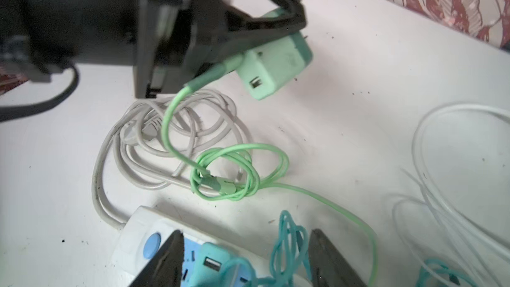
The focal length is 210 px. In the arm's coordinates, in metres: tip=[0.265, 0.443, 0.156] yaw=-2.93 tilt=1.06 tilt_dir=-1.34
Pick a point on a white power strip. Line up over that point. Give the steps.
White power strip: pixel (149, 224)
Spot straight below the gripper: (251, 255)
Gap right in the picture: about -0.100 m
Gap up in the picture: about 0.025 m
Picture right, in the arm's axes = (cos(yaw), sin(yaw)) = (cos(-2.93), sin(-2.93)) = (-0.978, -0.210)
Picture up, in the arm's axes = (-sin(yaw), cos(yaw)) = (0.210, -0.978)
Move = gap right * picture right + gap up * picture up = -0.100 * (-0.978, -0.210) + 0.025 * (0.210, -0.978) = (0.103, -0.003) m
Goal = tip + move = (0.265, 0.443) + (0.103, -0.003) = (0.368, 0.440) m
Distance to move = sqrt(0.103^2 + (-0.003)^2) = 0.103 m
Lined up before moving (within 0.02 m)? 0.103 >= 0.02, so no
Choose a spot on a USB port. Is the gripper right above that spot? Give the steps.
USB port: pixel (211, 263)
Spot straight below the gripper: (251, 255)
Gap right in the picture: about -0.026 m
Gap up in the picture: about -0.008 m
Picture right, in the arm's axes = (cos(yaw), sin(yaw)) = (cos(-2.93), sin(-2.93)) = (-0.978, -0.210)
Picture up, in the arm's axes = (-sin(yaw), cos(yaw)) = (0.210, -0.978)
Move = gap right * picture right + gap up * picture up = -0.026 * (-0.978, -0.210) + (-0.008) * (0.210, -0.978) = (0.024, 0.013) m
Goal = tip + move = (0.265, 0.443) + (0.024, 0.013) = (0.289, 0.456) m
Distance to move = sqrt(0.024^2 + 0.013^2) = 0.027 m
Lined up (within 0.02 m)? 0.027 >= 0.02, so no
